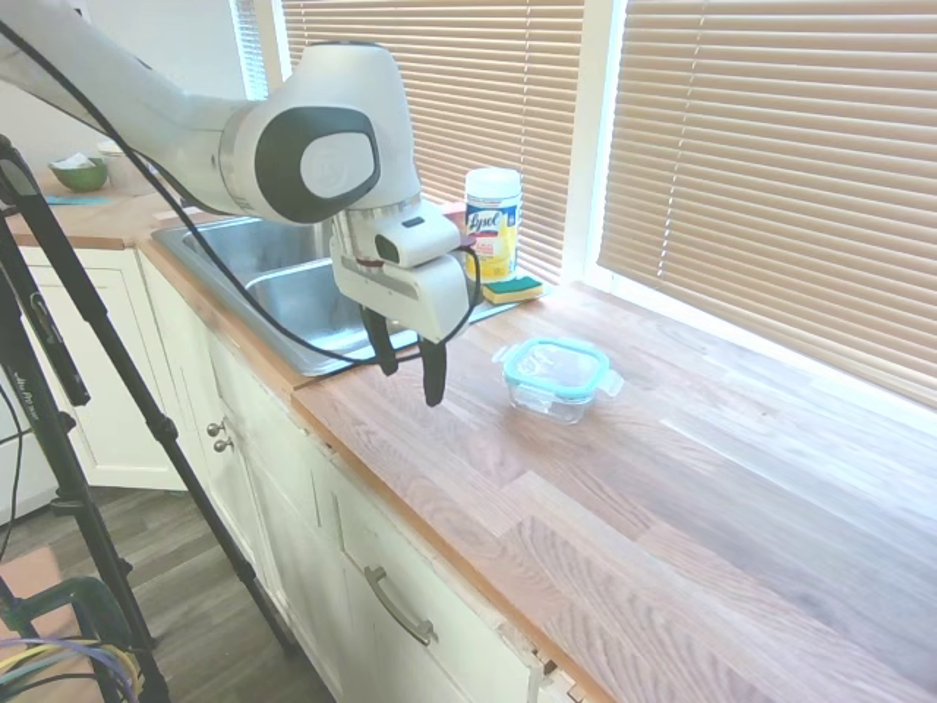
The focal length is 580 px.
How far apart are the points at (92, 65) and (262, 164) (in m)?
0.130
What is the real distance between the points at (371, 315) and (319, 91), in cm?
25.8
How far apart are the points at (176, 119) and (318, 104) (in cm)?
12.4
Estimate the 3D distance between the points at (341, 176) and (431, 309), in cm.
13.7
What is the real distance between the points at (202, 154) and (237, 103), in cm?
4.9
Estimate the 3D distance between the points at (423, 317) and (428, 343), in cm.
3.9
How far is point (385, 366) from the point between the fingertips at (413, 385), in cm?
4.3
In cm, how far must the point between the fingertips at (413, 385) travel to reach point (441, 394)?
4.9
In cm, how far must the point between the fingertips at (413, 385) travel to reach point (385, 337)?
6.4
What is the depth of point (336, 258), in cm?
63.7
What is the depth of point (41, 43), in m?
0.325
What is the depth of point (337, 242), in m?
0.617
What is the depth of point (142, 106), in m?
0.438
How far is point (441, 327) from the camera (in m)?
0.525
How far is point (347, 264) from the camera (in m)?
0.627
